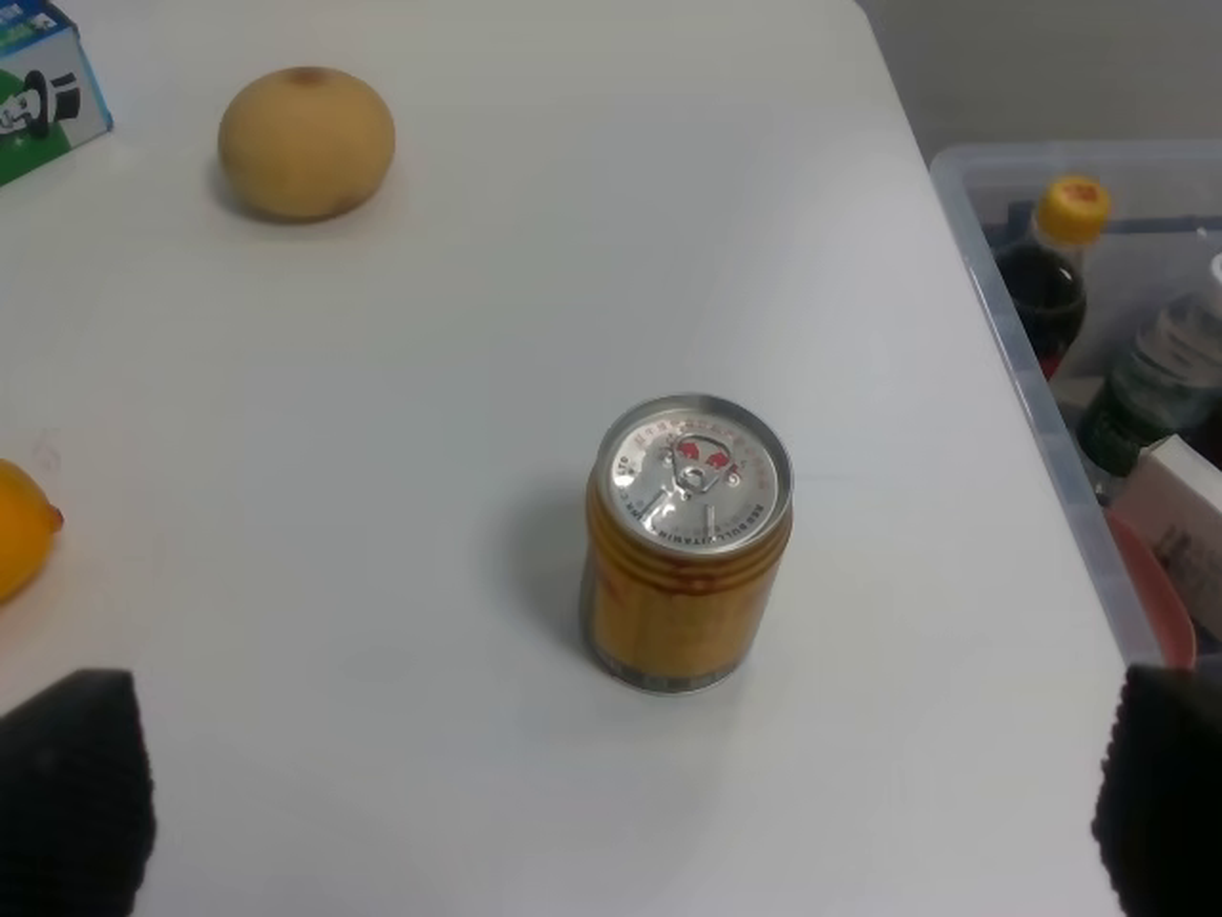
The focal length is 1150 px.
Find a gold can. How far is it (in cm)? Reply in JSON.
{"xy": [686, 545], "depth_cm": 33.5}
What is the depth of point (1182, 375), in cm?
65.2
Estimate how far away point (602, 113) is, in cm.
59.5
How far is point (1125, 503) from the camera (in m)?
0.702
